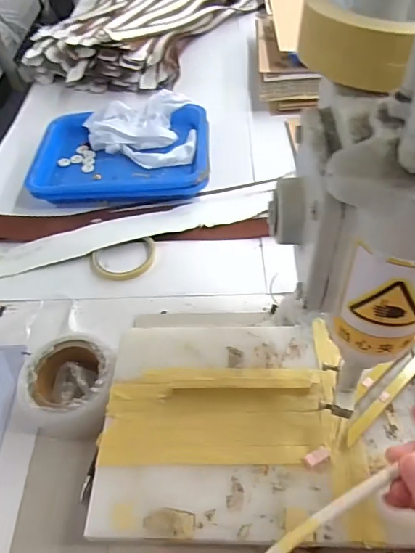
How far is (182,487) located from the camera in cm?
37.0

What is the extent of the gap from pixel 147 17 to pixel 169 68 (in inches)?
7.99

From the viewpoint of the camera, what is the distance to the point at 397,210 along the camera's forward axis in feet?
0.638

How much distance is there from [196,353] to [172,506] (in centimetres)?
14.5

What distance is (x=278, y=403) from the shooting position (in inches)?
16.19

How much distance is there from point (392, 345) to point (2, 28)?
8.123ft

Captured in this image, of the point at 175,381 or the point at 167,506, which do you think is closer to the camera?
the point at 167,506

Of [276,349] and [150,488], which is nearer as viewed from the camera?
[150,488]

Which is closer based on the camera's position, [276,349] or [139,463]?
[139,463]

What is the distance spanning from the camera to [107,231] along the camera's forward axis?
641 mm

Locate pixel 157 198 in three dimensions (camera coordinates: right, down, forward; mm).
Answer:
(-78, -120, 680)

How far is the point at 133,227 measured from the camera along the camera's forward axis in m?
0.645

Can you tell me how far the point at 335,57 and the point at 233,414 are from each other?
30.4cm

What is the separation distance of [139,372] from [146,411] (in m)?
0.041

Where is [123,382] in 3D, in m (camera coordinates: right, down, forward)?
(-0.083, 0.104, 0.436)

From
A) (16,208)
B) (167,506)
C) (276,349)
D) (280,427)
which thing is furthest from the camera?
(16,208)

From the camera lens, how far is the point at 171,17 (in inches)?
40.27

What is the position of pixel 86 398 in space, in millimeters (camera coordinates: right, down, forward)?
(-122, 123, 447)

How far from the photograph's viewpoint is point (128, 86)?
0.881m

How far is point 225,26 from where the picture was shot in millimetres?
1049

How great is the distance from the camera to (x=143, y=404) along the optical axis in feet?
1.383

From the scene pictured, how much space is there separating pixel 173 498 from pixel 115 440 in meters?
0.075

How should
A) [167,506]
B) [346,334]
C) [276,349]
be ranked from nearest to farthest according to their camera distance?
[346,334] → [167,506] → [276,349]
